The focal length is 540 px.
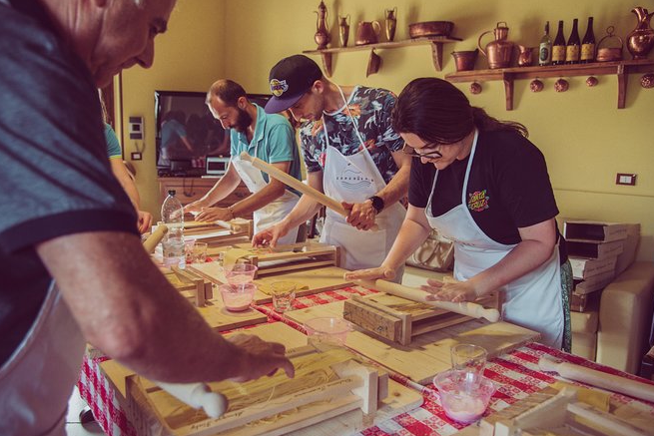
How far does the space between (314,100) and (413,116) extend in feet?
3.37

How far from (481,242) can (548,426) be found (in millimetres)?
1119

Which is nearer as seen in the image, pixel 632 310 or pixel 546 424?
pixel 546 424

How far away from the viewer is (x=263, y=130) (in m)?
3.52

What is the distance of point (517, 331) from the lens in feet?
6.07

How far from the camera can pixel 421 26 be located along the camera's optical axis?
4.81 metres

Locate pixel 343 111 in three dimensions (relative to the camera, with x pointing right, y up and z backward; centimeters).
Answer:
(9, 57, -289)

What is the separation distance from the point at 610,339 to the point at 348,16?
13.4 feet

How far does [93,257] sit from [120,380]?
35.7 inches

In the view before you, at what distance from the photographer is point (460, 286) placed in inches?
73.5

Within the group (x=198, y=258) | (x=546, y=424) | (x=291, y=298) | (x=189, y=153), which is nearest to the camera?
(x=546, y=424)

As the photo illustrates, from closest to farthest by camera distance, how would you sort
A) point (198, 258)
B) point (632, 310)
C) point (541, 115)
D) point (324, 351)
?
point (324, 351) < point (198, 258) < point (632, 310) < point (541, 115)

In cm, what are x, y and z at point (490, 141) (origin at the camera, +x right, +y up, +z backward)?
(61, 29, -204)

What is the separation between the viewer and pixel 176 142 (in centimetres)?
679

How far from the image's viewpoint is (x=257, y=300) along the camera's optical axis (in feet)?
7.04

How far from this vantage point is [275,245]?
9.21 feet

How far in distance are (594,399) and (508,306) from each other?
33.4 inches

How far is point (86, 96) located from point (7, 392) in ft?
1.65

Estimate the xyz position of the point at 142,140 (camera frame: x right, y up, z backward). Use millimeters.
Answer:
(-2350, 991, -6931)

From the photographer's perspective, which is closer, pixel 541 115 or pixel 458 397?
pixel 458 397

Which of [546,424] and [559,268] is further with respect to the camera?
[559,268]

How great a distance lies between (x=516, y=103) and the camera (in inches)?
177

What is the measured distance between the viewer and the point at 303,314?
6.54ft
